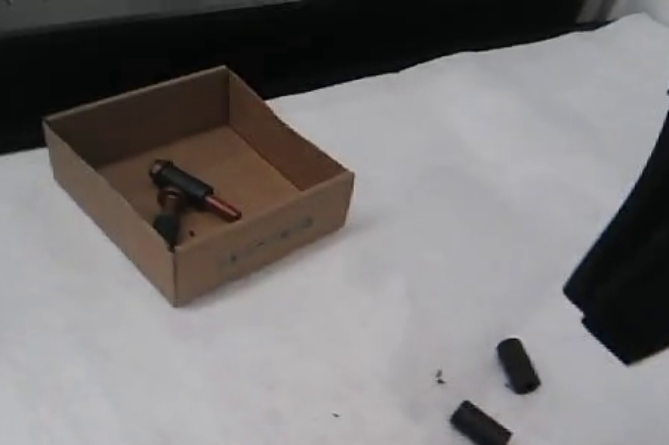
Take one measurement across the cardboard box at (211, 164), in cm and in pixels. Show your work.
Actual size: about 15.6 cm
Edges: (95, 222), (288, 126)
Apparent size = sqrt((288 - 95)^2 + (222 - 126)^2) = 216 px
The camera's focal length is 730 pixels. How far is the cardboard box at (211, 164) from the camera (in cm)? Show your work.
Depth = focal length * actual size / apparent size = 730 * 15.6 / 216 = 52.7 cm
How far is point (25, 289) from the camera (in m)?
0.452
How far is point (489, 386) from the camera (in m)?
0.461
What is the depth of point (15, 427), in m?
0.392
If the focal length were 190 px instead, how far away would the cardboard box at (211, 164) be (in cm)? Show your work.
Depth = focal length * actual size / apparent size = 190 * 15.6 / 216 = 13.7 cm
